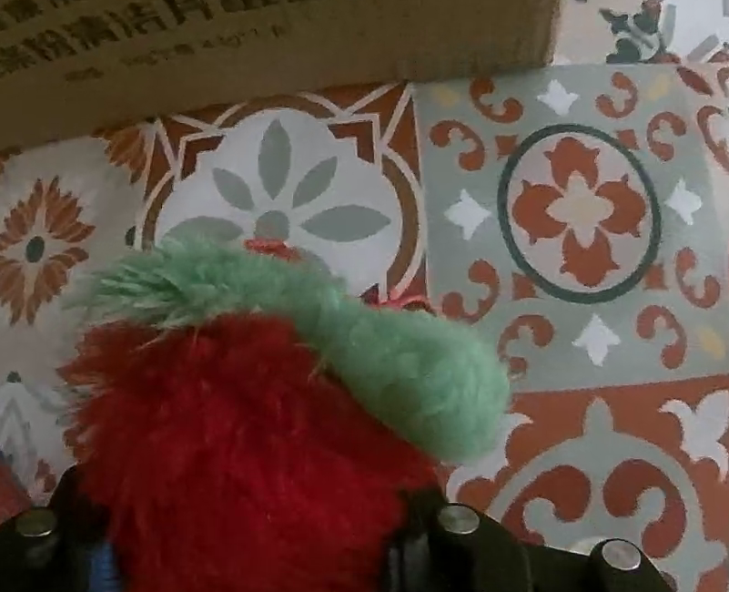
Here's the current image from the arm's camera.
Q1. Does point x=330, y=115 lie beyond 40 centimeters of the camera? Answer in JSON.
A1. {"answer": false}

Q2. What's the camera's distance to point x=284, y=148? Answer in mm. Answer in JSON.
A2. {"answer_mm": 172}

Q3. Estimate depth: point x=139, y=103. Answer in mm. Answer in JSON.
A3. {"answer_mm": 167}

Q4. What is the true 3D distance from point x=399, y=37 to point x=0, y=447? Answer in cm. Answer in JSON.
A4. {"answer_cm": 18.8}

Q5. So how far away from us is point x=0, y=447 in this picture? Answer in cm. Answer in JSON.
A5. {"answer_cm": 16.2}

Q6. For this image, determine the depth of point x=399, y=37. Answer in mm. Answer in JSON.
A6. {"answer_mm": 144}

